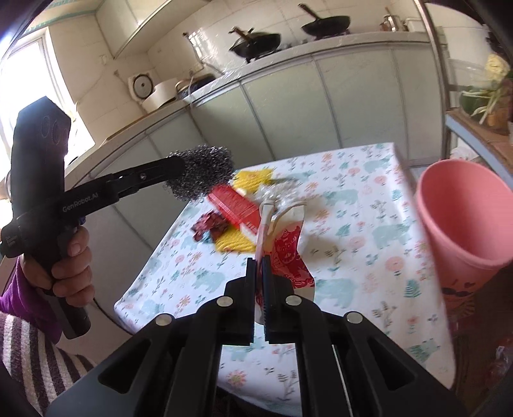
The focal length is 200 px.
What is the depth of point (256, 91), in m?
0.878
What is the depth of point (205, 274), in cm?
30.0
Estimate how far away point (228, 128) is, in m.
1.072
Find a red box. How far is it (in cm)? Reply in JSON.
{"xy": [241, 212], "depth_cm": 30.7}
